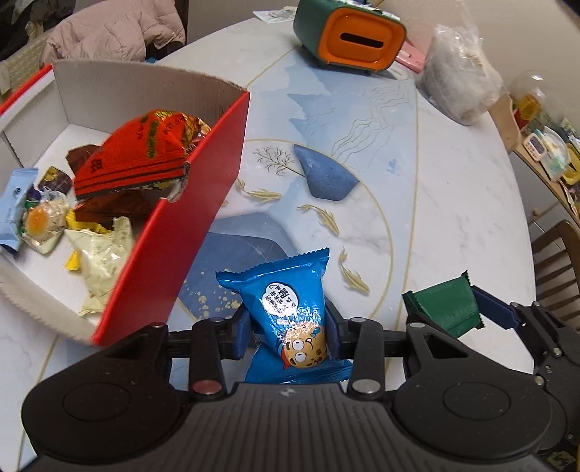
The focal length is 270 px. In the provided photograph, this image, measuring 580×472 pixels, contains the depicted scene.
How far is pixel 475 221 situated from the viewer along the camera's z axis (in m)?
0.349

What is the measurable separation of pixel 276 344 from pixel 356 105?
412 mm

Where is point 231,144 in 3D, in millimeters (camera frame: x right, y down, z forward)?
(-45, -79, 208)

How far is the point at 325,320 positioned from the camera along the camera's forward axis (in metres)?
0.132

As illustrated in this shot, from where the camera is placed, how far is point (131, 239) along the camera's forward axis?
175 mm

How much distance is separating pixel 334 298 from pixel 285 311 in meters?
0.122

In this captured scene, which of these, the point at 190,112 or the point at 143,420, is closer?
the point at 143,420

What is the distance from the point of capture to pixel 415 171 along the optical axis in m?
0.362

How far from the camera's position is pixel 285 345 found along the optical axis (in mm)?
126

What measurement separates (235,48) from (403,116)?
1.135 ft

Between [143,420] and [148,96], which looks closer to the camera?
[143,420]

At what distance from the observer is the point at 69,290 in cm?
18.6

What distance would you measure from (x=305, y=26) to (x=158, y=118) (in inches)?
16.66

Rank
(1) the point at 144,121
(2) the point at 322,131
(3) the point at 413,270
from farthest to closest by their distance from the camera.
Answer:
1. (2) the point at 322,131
2. (3) the point at 413,270
3. (1) the point at 144,121

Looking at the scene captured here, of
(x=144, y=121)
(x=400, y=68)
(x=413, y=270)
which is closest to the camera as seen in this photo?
(x=144, y=121)

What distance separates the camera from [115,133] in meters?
0.161

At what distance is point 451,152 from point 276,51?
393 millimetres

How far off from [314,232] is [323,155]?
0.116 metres

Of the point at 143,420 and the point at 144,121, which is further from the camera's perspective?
the point at 144,121

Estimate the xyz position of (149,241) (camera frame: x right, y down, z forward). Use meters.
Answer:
(-0.072, 0.000, 0.129)

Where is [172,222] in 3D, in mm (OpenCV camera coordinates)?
(-69, -12, 153)

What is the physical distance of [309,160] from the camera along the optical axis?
0.317 metres

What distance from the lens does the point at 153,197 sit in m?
0.219
